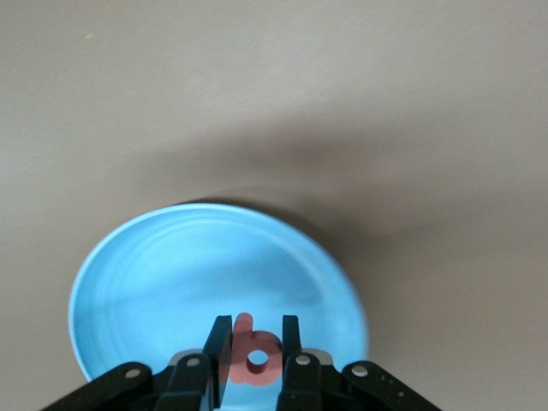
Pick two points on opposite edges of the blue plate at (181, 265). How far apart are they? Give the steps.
True size: about 17.9 cm
Edges: (71, 294), (349, 282)
Size in pixels = sqrt((349 - 71)^2 + (294 - 282)^2) = 278 px
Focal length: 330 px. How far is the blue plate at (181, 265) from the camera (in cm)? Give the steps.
Depth = focal length * true size / size in pixels = 330 * 17.9 / 278 = 21.2 cm
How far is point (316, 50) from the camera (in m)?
0.19
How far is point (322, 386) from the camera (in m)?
0.11
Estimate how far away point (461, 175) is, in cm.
20.3
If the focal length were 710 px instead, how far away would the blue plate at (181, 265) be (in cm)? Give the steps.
Depth = focal length * true size / size in pixels = 710 * 17.9 / 278 = 45.7 cm
